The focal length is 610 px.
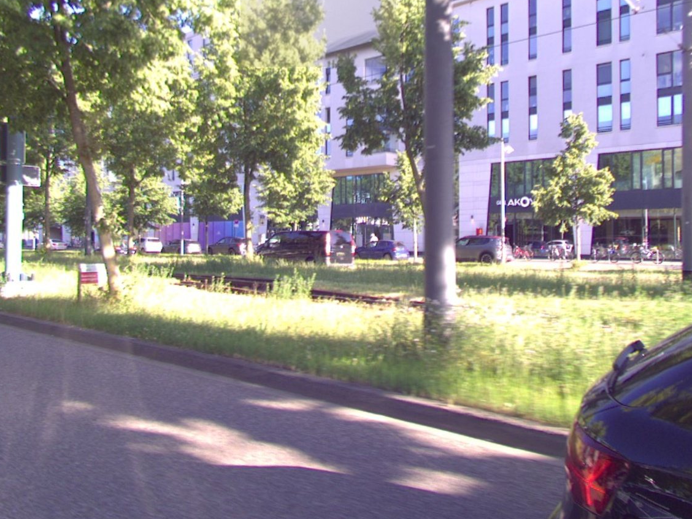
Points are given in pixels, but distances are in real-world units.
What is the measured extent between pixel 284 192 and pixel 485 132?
76.3 feet

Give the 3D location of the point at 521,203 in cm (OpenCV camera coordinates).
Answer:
(1265, -395, 4396)

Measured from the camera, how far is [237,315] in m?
10.2

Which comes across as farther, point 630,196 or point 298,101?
point 630,196

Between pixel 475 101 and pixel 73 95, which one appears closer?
pixel 73 95

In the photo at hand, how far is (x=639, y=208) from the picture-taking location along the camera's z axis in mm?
38862

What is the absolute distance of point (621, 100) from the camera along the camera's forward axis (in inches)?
1548

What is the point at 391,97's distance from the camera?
19.5 metres

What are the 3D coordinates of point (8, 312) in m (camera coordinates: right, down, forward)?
(-5.93, 0.89, 10.86)

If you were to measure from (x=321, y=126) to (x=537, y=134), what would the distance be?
79.9 feet

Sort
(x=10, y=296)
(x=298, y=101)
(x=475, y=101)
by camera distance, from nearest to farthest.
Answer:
(x=10, y=296)
(x=475, y=101)
(x=298, y=101)

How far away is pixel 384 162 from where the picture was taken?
49753mm

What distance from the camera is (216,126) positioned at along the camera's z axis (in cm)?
2747

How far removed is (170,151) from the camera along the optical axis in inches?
1253

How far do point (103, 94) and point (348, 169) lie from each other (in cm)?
4111

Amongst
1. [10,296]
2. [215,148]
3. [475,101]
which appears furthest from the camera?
[215,148]

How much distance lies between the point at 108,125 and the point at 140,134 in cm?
151

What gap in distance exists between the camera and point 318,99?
2475 centimetres

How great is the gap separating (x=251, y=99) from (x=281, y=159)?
4.50 metres

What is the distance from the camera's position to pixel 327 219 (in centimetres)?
5690

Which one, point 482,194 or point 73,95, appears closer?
point 73,95

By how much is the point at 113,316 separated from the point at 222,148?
1779 centimetres

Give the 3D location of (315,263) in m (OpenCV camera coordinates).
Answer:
(-1.03, 0.11, 21.11)
